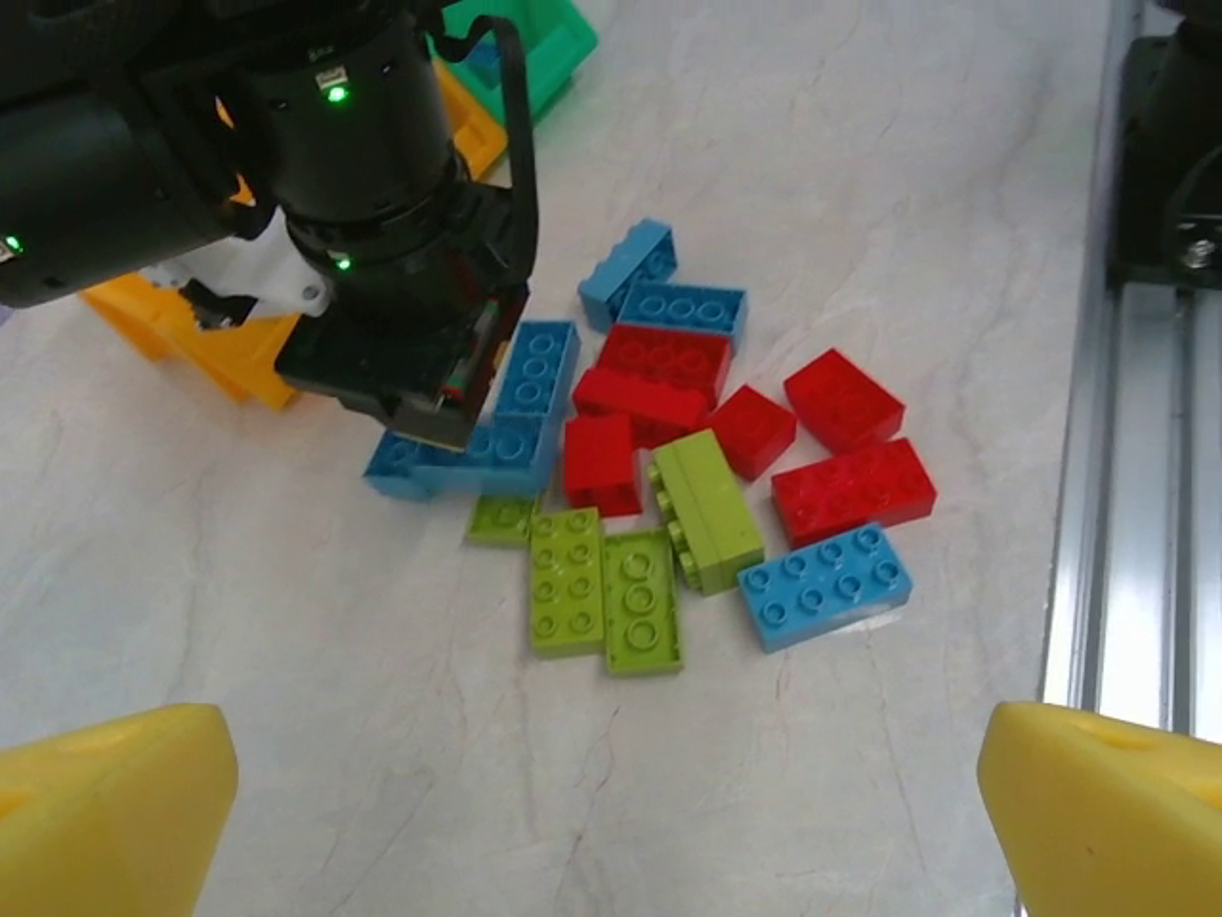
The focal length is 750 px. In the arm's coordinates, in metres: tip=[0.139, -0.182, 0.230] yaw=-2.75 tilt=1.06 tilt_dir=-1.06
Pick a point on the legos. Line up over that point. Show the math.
Legos: pixel (657, 363)
Going straight down, the gripper lands at: (729, 885)
Gap right in the picture ≈ -0.012 m
Gap up in the picture ≈ 0.231 m
Picture right, in the arm's axes = (cos(yaw), sin(yaw)) = (cos(-2.75), sin(-2.75)) = (-0.924, -0.382)
Picture up, in the arm's axes = (-sin(yaw), cos(yaw)) = (0.382, -0.924)
Move = gap right × picture right + gap up × picture up = -0.012 × (-0.924, -0.382) + 0.231 × (0.382, -0.924) = (0.099, -0.209) m
Goal = tip + move = (0.139, -0.182) + (0.099, -0.209) = (0.238, -0.391) m
Length of the move = √(0.099² + (-0.209)²) = 0.231 m
Lined up to begin with (within 0.02 m)? 0.231 ≥ 0.02, so no
